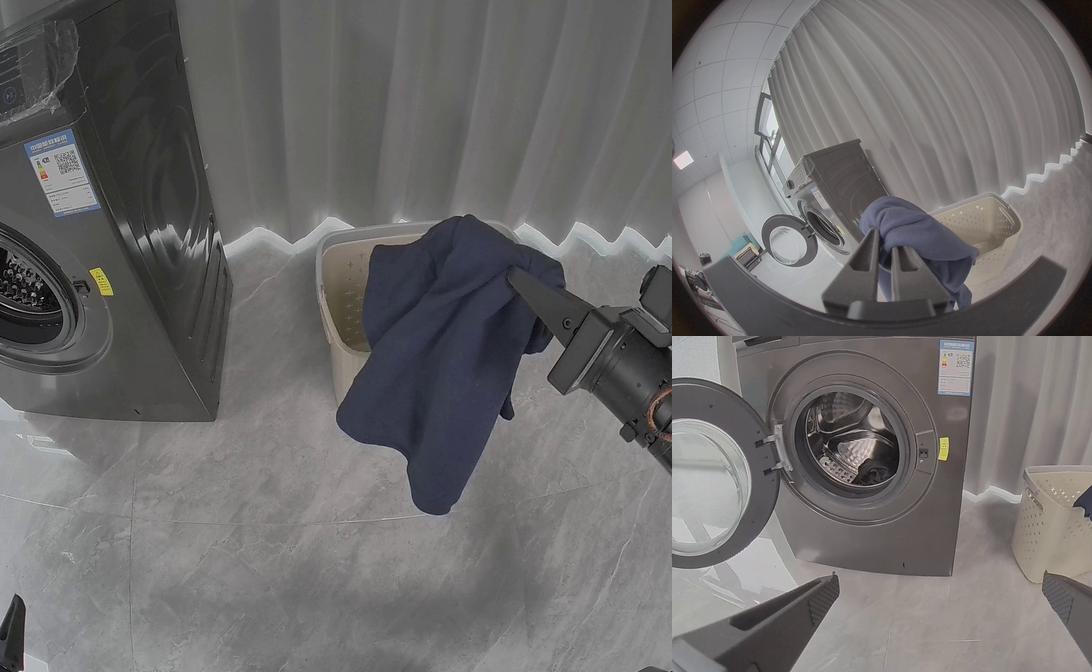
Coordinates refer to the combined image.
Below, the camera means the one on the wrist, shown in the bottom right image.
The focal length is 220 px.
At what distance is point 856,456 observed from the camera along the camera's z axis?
2.772 ft

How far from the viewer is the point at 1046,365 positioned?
0.624 meters

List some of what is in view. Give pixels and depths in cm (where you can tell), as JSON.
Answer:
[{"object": "swung-open door", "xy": [687, 470]}, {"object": "drum", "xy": [850, 441], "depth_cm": 83.5}]

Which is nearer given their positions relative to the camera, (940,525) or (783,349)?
(783,349)

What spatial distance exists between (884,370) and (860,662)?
2.364 feet

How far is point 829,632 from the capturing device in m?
0.626

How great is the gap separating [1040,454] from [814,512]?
1072mm

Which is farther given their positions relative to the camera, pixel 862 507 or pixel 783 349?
pixel 862 507

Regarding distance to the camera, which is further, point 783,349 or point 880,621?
point 880,621

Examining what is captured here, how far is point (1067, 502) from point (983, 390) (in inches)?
24.34

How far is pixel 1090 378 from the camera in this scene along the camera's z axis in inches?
23.69

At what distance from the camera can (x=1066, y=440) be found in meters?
0.779

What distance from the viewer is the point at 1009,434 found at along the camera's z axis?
0.922 metres

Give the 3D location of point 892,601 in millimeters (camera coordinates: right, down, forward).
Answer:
(23, 318, 690)

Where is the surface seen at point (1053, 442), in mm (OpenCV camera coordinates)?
(846, -288, 825)

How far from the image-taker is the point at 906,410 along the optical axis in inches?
17.08

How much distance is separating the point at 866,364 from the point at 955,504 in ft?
1.286

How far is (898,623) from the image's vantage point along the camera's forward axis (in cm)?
62.6
